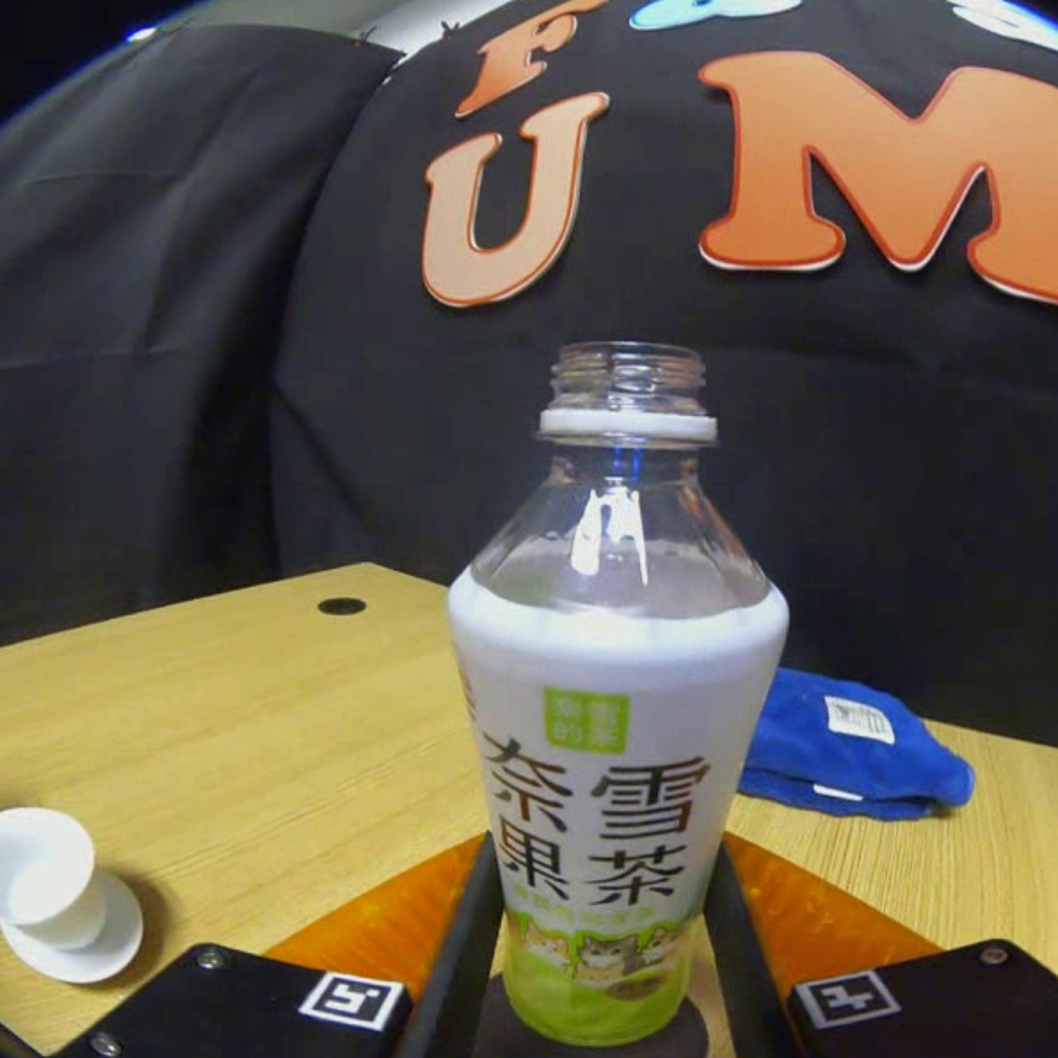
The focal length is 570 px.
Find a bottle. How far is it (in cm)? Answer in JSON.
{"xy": [619, 614], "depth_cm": 7.5}
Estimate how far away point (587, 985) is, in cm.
10.4
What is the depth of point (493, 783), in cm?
9.1
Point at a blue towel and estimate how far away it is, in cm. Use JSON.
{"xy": [841, 777], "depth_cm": 30.5}
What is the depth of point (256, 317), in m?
0.620
